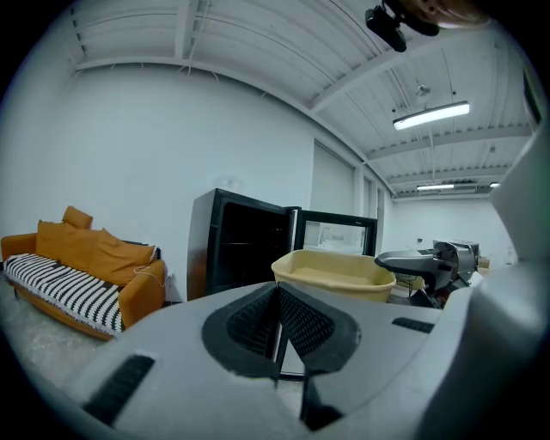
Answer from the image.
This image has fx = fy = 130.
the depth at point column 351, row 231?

548 mm

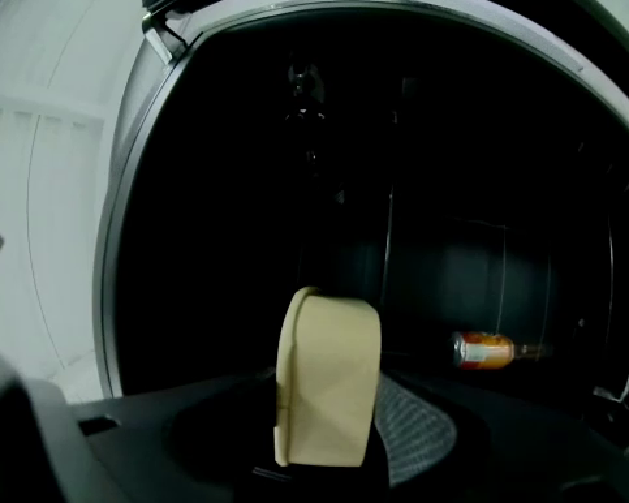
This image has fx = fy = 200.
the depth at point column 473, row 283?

303 mm

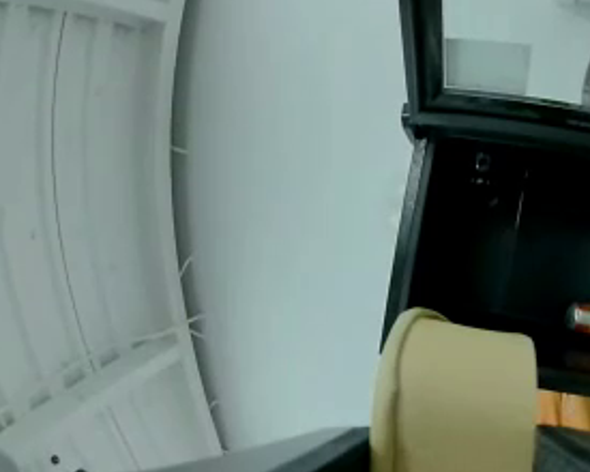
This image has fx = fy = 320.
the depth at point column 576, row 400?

663 mm

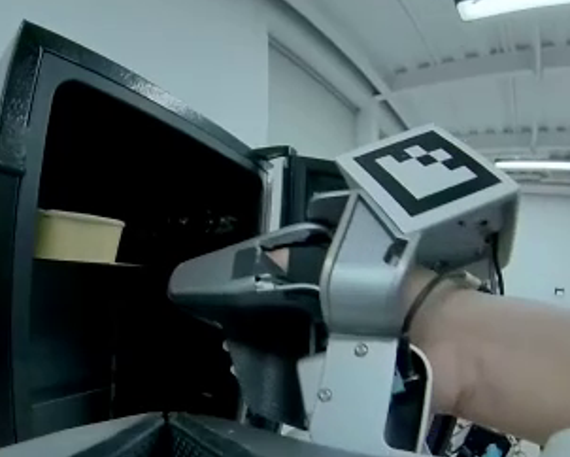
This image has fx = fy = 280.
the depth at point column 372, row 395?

100 mm

